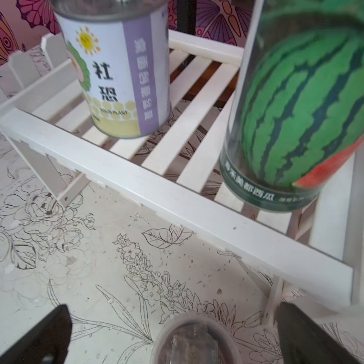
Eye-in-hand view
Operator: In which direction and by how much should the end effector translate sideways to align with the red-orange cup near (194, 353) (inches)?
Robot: Right: 0.6 inches
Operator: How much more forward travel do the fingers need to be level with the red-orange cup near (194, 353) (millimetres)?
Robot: 37 millimetres
